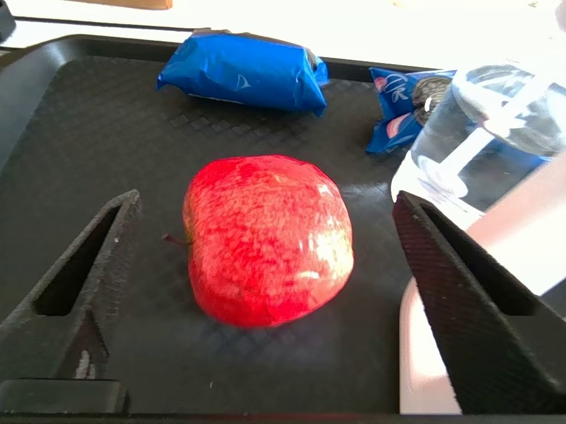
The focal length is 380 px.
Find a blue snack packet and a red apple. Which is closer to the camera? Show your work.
Blue snack packet: pixel (242, 73), depth ≈ 26.7 cm
Red apple: pixel (268, 238), depth ≈ 15.5 cm
Compare the depths: 15.5 < 26.7
Closer: red apple
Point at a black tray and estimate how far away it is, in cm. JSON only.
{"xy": [35, 146], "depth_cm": 27.6}
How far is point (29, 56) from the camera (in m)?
0.299
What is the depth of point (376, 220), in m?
0.251
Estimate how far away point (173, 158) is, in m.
0.275
